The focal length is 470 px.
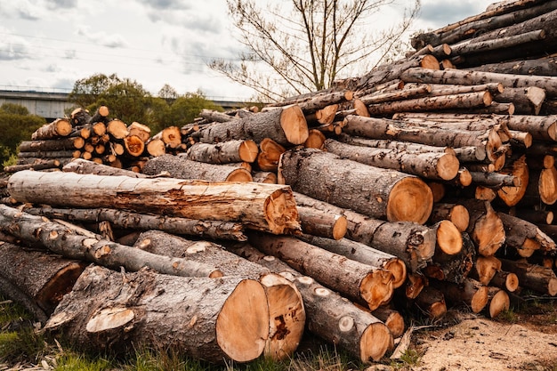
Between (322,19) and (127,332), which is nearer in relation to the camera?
(127,332)

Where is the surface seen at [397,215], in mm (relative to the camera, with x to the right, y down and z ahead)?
(1247, 318, 4895)

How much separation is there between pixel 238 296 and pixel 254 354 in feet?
1.39

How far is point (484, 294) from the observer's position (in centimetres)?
486

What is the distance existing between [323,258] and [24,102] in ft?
113

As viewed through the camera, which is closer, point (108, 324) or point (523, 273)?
point (108, 324)

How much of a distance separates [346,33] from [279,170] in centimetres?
1099

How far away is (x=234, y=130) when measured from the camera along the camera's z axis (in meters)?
7.01

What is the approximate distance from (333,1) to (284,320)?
45.1 ft

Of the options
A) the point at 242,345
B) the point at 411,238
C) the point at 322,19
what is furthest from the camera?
the point at 322,19

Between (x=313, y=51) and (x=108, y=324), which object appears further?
(x=313, y=51)

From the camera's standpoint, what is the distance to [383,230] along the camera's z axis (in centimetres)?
468

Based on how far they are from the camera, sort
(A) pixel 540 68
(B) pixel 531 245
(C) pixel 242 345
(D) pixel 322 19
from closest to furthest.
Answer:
(C) pixel 242 345
(B) pixel 531 245
(A) pixel 540 68
(D) pixel 322 19

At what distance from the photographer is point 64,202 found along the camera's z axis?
20.0 feet

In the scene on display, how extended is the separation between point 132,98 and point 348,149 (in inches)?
578

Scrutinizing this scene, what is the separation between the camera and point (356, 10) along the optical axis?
15.7 meters

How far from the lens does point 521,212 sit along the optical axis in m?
5.94

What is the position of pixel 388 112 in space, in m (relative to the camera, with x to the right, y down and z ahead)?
(1.76, -1.17, 7.48)

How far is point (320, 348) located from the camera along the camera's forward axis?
3.66 meters

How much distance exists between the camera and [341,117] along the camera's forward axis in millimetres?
6945

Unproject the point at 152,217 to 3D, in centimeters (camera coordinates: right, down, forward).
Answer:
(-139, 35, 516)

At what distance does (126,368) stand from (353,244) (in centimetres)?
233

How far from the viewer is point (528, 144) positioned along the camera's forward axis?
544 cm
